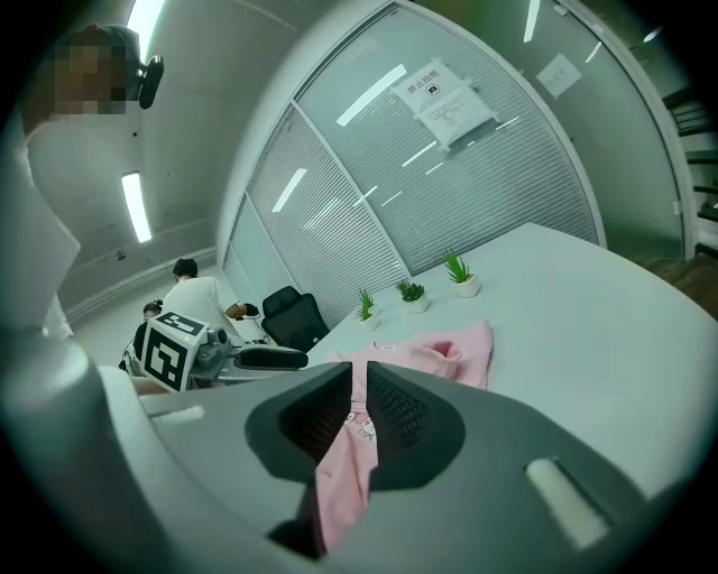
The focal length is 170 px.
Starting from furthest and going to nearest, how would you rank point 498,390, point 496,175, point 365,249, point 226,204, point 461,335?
1. point 226,204
2. point 365,249
3. point 496,175
4. point 461,335
5. point 498,390

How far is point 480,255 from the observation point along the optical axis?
598mm

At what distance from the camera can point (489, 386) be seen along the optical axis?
161mm

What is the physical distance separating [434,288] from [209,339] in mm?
632

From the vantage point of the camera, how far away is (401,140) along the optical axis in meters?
0.752

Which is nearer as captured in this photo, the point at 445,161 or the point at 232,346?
the point at 232,346

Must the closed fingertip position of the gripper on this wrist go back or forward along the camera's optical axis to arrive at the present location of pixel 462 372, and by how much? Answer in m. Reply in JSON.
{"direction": "forward", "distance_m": 0.090}

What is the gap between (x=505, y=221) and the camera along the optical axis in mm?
654

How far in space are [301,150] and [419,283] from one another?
4.195 feet

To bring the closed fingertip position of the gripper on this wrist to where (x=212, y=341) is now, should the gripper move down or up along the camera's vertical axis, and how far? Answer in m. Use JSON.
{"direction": "down", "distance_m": 0.022}

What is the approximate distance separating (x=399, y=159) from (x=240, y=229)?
215.0 centimetres

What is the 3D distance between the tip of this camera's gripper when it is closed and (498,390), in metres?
0.196

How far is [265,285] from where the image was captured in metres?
2.082

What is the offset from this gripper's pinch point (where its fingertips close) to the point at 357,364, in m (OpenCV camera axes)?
(0.004, 0.155, 0.287)

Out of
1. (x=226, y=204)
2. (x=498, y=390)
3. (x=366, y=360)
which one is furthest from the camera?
(x=226, y=204)

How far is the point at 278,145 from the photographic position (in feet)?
3.816

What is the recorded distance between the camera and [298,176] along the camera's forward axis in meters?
1.176

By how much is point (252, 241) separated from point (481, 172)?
2.274 metres

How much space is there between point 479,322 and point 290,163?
158.6 centimetres

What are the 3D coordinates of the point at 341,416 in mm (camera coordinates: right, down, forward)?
(-11, 86, 91)

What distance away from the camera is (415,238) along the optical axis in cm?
93.3

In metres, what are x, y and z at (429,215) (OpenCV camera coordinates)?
(0.382, -0.354, 0.847)

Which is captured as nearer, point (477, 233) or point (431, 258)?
point (477, 233)

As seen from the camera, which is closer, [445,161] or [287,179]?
[445,161]

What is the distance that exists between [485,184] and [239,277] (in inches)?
128.67

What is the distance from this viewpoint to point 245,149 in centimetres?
137.7

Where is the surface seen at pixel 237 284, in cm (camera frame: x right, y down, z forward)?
(-221.2, 5.8, 270.9)
